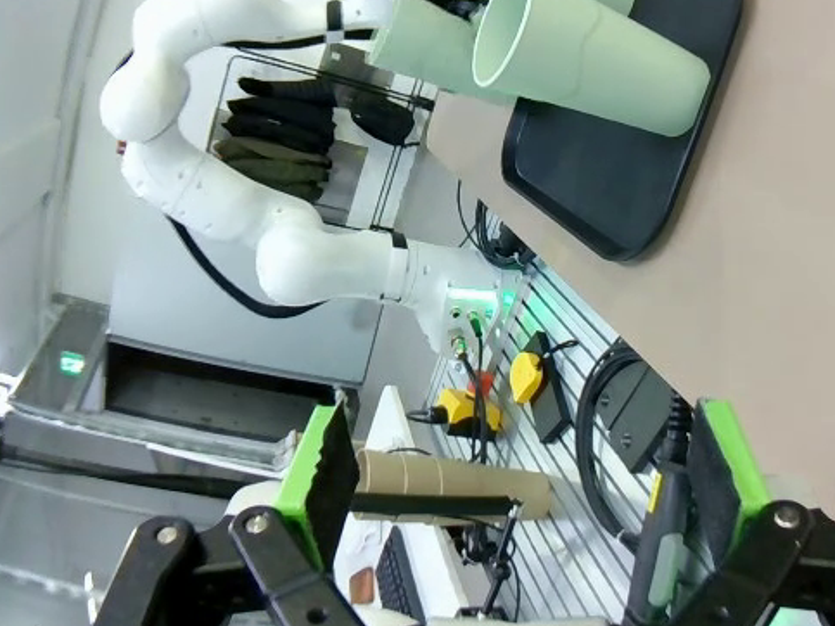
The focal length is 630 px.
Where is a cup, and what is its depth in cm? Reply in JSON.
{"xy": [550, 45], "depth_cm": 37.4}
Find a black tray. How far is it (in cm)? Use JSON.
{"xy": [604, 178], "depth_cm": 54.9}
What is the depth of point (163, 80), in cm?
74.7
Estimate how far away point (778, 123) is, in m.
0.37
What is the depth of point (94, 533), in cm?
260.9
